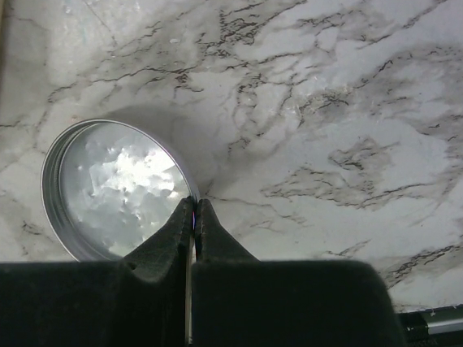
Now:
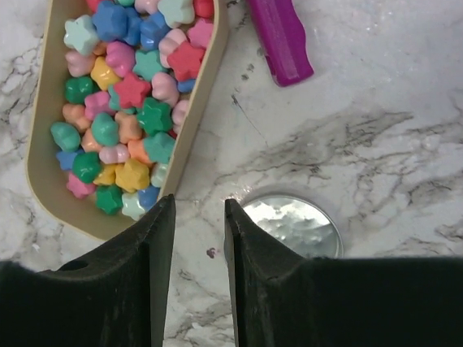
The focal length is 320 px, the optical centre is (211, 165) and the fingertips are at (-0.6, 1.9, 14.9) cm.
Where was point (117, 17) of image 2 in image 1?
out of view
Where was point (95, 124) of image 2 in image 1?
out of view
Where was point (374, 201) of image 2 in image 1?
[259, 121]
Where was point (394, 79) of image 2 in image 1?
out of view
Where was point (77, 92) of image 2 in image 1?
out of view
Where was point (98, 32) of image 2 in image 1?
out of view
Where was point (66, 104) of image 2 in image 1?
out of view
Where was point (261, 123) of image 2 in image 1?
[103, 6]
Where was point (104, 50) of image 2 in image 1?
out of view
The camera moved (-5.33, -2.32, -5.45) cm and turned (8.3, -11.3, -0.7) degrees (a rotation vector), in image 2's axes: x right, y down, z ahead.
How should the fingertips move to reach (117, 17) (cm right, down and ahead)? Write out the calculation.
Match in image 1: out of view, so can't triangulate
Estimated depth ≈ 19.1 cm
Right of the camera = (x - centre x) · depth / focal length = (117 - 211) · 19.1 / 320 = -5.6 cm
Down from the camera = (y - centre y) · depth / focal length = (17 - 165) · 19.1 / 320 = -8.8 cm
Offset = (right, down, depth) - fingertips = (-5.6, -8.8, 19.1) - (-0.6, 1.9, 14.9) = (-5.0, -10.7, 4.2) cm
Is that point where the fingertips would close? no
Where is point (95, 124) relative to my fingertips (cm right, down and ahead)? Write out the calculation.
Match in image 1: out of view, so can't triangulate
Estimated depth ≈ 21.9 cm
Right of the camera = (x - centre x) · depth / focal length = (95 - 211) · 21.9 / 320 = -7.9 cm
Down from the camera = (y - centre y) · depth / focal length = (124 - 165) · 21.9 / 320 = -2.8 cm
Offset = (right, down, depth) - fingertips = (-7.9, -2.8, 21.9) - (-0.6, 1.9, 14.9) = (-7.3, -4.7, 7.0) cm
Is that point where the fingertips would close? no
